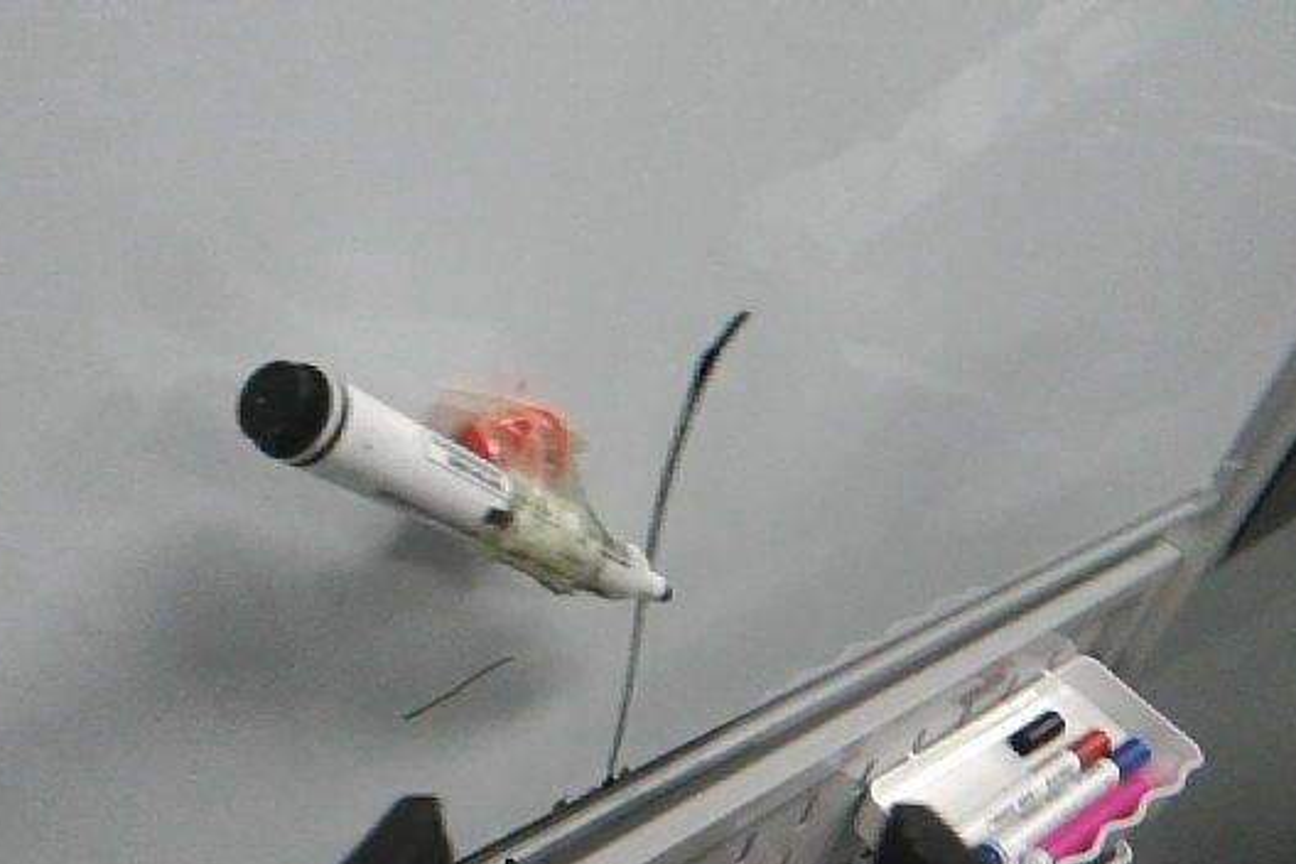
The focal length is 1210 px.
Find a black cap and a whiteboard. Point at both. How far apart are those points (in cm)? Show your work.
Black cap: at (283, 406), depth: about 17.9 cm
Whiteboard: at (1029, 239), depth: about 34.2 cm
Offset across the image: about 17.1 cm
Depth offset = 34.2 - 17.9 = 16.3 cm
Total distance = sqrt(offset across the image^2 + depth offset^2) = sqrt(17.1^2 + 16.3^2) = 23.6 cm
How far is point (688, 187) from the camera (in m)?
0.238
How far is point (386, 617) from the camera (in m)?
0.257
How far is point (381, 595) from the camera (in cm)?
25.2
